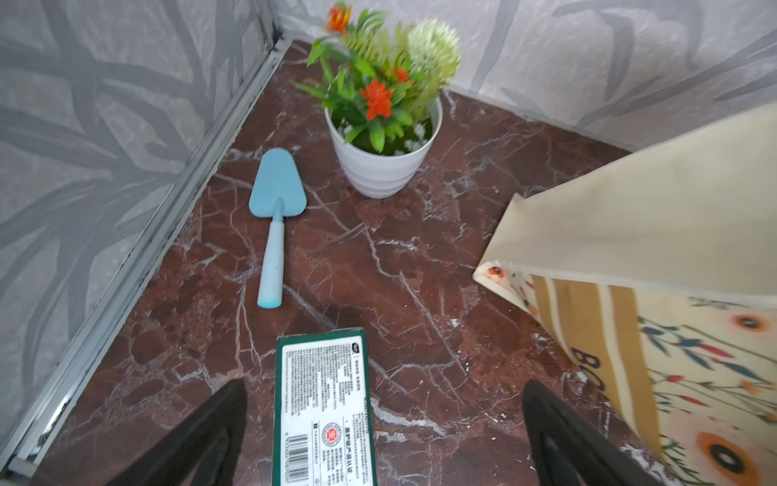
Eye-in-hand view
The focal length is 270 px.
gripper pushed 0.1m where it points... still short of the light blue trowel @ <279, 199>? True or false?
true
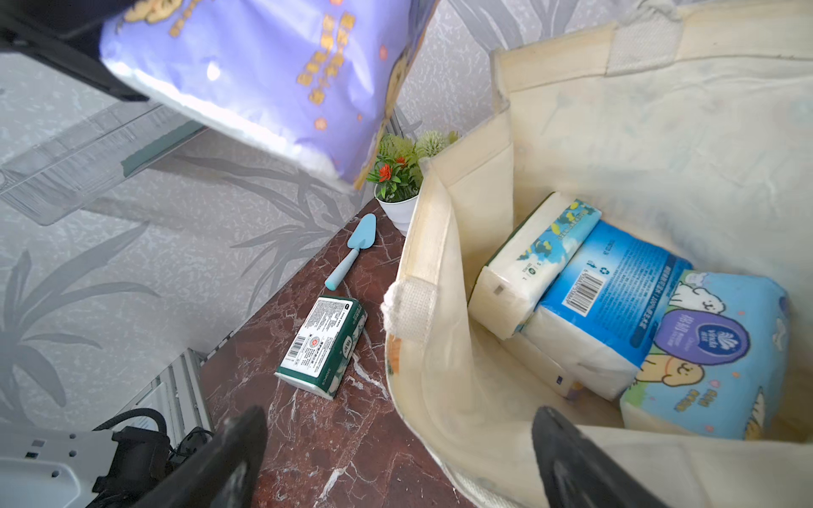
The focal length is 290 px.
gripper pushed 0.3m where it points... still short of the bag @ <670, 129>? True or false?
false
